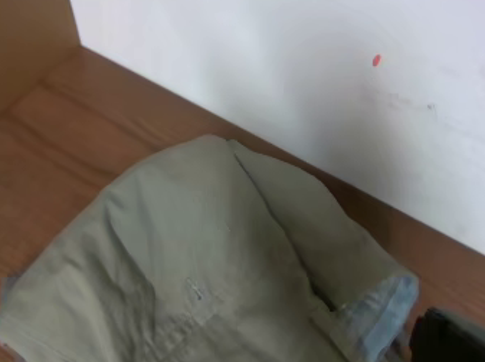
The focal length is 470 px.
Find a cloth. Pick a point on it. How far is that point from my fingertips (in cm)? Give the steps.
Where the fingertips would meet: pixel (190, 333), depth ≈ 9.5 cm
Cloth: pixel (206, 311), depth ≈ 37.6 cm
Ahead = object depth - fingertip depth = 37.6 - 9.5 = 28.1 cm
Right of the fingertips ≈ 1.0 cm
Down from the fingertips ≈ 8.1 cm
Distance = √(ahead² + right² + down²) = √(28.1² + 1.0² + 8.1²) = 29.3 cm
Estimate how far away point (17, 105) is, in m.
0.557
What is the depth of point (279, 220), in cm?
40.2
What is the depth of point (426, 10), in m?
0.321
